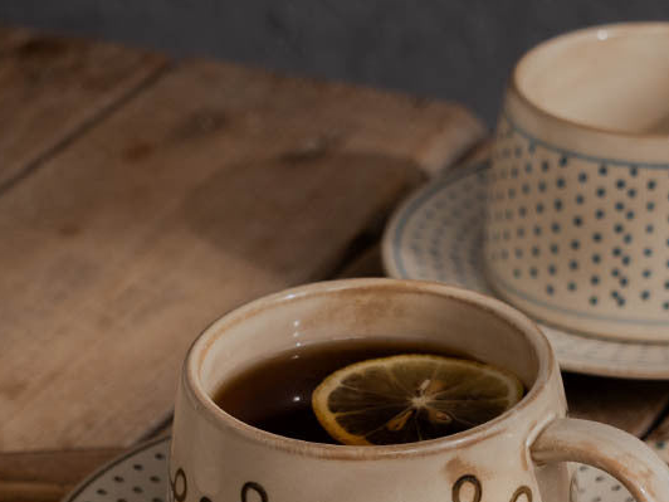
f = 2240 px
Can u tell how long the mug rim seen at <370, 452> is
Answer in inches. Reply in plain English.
Judging from the image, the mug rim seen at <370, 452> is about 3.4 inches long.

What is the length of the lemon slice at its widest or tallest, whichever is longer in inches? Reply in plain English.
The longest side of the lemon slice is approximately 2.0 inches.

